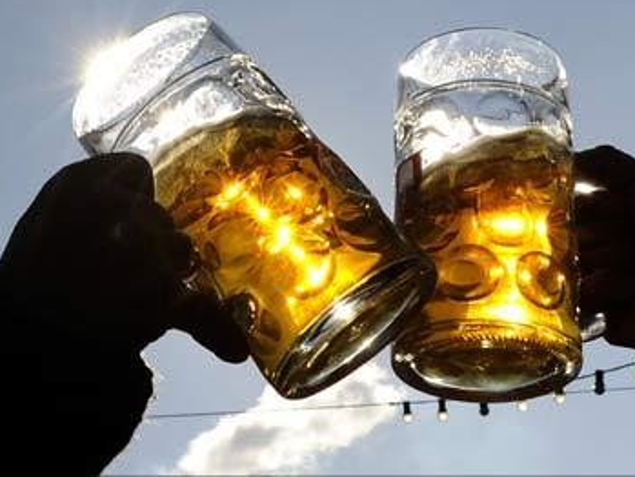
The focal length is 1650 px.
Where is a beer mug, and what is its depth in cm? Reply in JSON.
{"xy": [255, 199], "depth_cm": 75.6}
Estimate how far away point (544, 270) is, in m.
0.794
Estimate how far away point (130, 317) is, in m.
0.656
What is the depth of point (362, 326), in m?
0.790
